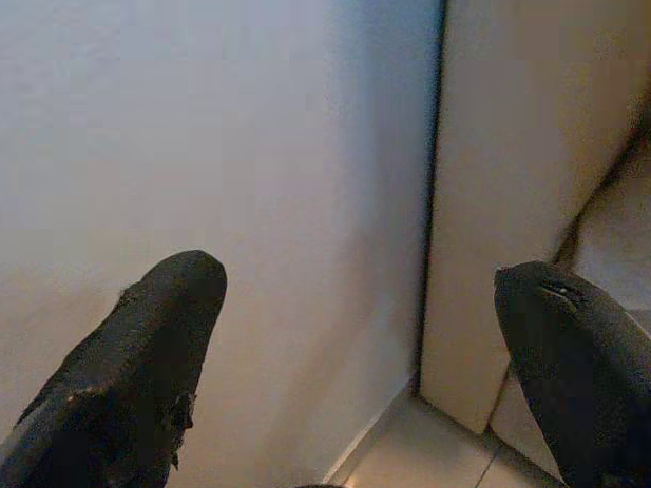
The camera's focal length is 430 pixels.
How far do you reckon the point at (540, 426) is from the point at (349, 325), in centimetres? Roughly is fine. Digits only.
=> 42
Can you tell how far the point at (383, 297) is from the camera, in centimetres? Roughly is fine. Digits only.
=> 53
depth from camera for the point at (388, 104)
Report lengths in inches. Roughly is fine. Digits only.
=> 15
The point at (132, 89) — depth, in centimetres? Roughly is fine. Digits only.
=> 21
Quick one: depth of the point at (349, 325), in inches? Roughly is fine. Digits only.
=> 19
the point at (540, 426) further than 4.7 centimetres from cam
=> yes
